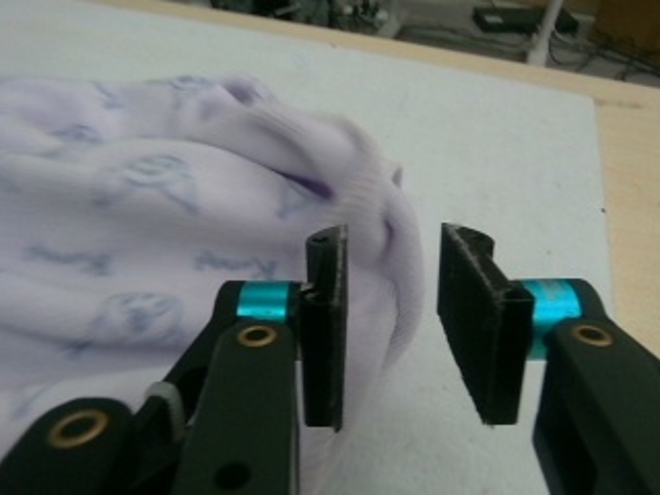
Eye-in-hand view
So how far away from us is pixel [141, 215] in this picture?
14.7 centimeters
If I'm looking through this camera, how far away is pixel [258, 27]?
38.6 centimeters
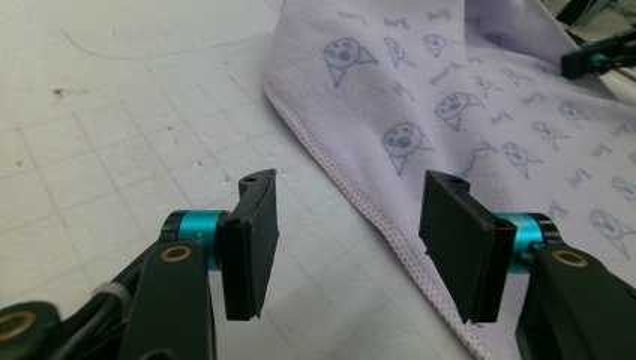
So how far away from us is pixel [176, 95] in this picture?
16.7 centimeters
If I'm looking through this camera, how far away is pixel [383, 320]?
11.8 centimeters
